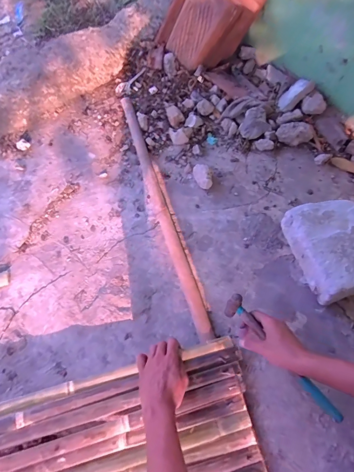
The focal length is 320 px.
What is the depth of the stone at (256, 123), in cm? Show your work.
Edge pixels: (238, 129), (266, 120)
Physical span ≈ 9.0 cm
Apparent span = √((266 − 238)² + (129 − 120)²) = 29 px
Depth = focal length × physical span / apparent span = 320 × 9.0 / 29 = 99.3 cm
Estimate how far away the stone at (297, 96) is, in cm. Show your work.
Edge pixels: (279, 110), (311, 80)
Physical span ≈ 13.0 cm
Apparent span = √((311 − 279)² + (110 − 80)²) = 44 px
Depth = focal length × physical span / apparent span = 320 × 13.0 / 44 = 94.5 cm
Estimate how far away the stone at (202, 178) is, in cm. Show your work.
Edge pixels: (195, 164), (209, 188)
Physical span ≈ 8.0 cm
Apparent span = √((209 − 195)² + (188 − 164)²) = 28 px
Depth = focal length × physical span / apparent span = 320 × 8.0 / 28 = 91.4 cm
